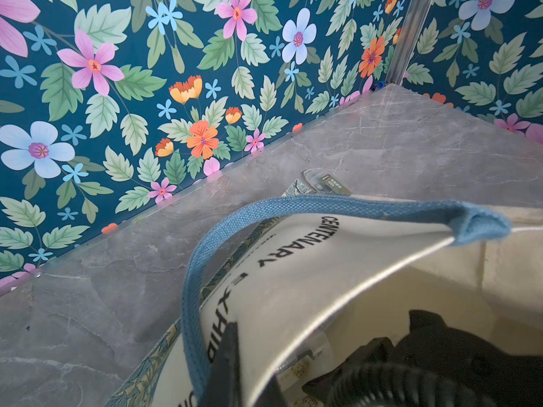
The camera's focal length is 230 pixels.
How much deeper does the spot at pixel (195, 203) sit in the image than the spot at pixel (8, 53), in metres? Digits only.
0.229
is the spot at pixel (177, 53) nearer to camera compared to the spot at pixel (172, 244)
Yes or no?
Yes.
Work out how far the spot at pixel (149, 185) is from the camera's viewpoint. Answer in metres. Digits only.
0.445
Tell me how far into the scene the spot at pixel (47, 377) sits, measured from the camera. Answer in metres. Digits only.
0.286
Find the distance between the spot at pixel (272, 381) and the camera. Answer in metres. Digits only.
0.067
